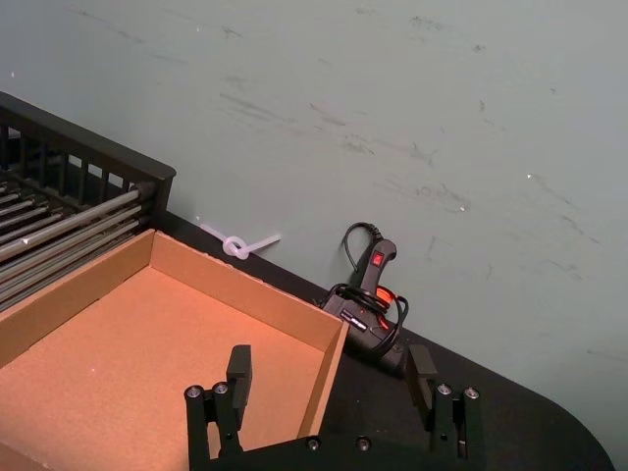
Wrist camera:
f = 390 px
(1) ok so point (x=429, y=78) and point (x=19, y=183), which one is further away from the camera in this shot
Tell me briefly.
Solution: That's point (x=19, y=183).
(2) For this image, determine the depth of point (x=353, y=408). Answer in inches. Round it. Tell me briefly.
Solution: I'd estimate 12 inches.
(3) From where this photo was taken, how far away is point (x=506, y=448) (inches)? Round it. Tell me briefly.
Solution: Roughly 13 inches.
